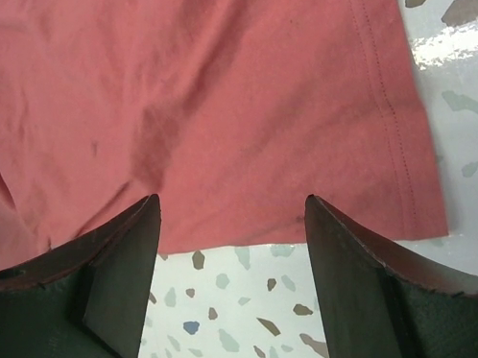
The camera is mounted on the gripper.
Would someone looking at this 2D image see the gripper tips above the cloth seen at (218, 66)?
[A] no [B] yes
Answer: [A] no
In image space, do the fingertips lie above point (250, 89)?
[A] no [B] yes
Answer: [A] no
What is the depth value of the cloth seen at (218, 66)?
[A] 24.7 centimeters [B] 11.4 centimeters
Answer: [A] 24.7 centimeters
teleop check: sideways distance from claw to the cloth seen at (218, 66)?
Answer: 1.0 centimeters to the left
